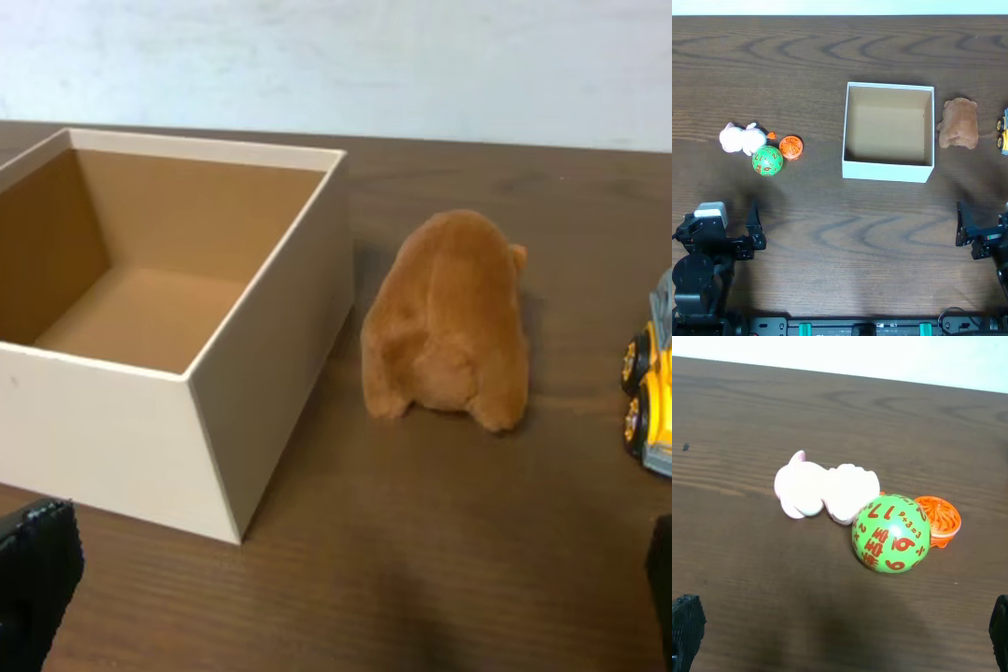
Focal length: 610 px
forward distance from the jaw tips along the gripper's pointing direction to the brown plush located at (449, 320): 182 mm
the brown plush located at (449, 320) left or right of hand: Right
